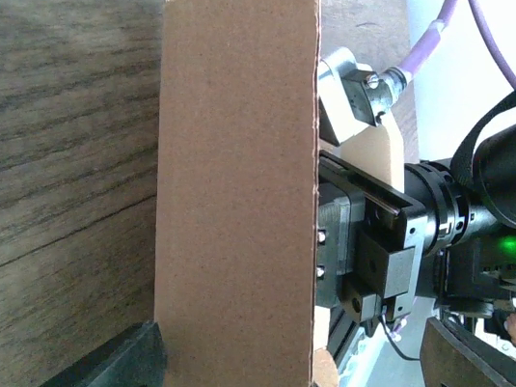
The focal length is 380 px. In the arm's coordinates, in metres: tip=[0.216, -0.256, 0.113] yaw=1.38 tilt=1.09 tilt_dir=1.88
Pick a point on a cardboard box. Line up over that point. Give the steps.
Cardboard box: at (235, 244)
Going straight down, the gripper lands at: (65, 294)
Gap right in the picture ≈ -0.013 m (as if seen from straight overhead; perspective puts the point's pixel right of the landing spot)
Gap up in the picture ≈ 0.026 m
Picture right, in the arm's axes = (cos(yaw), sin(yaw)) = (cos(1.38), sin(1.38)) = (0.190, 0.982)
Picture up, in the arm's axes = (-sin(yaw), cos(yaw)) = (-0.982, 0.190)
Move = gap right · picture right + gap up · picture up = -0.013 · (0.190, 0.982) + 0.026 · (-0.982, 0.190) = (-0.028, -0.008) m
Goal = tip + move = (0.216, -0.256) + (-0.028, -0.008) = (0.188, -0.264) m
Distance to move = √((-0.028)² + (-0.008)²) = 0.029 m
Lined up before the move (within 0.02 m)? 0.029 ≥ 0.02, so no
